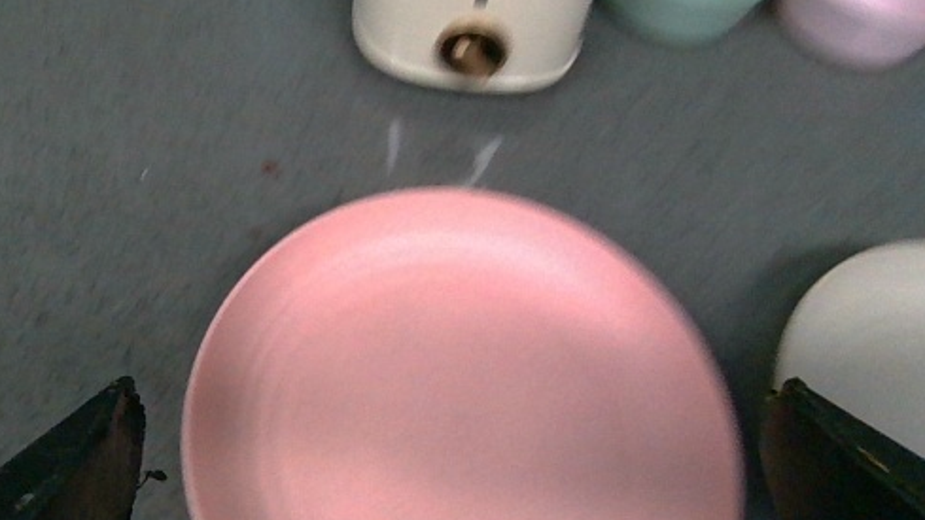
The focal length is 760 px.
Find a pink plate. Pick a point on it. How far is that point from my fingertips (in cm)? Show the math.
Where the fingertips would meet: at (447, 408), depth ≈ 10.2 cm
Pink plate: at (458, 437), depth ≈ 32.7 cm
Forward = object depth - fingertip depth = 32.7 - 10.2 = 22.5 cm
Right of the fingertips ≈ 2.5 cm
Down from the fingertips ≈ 6.0 cm
Straight-line distance = sqrt(forward^2 + right^2 + down^2) = sqrt(22.5^2 + 2.5^2 + 6.0^2) = 23.4 cm
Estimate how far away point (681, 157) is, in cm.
44.2
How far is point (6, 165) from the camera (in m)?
0.40
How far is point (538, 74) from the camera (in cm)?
42.3
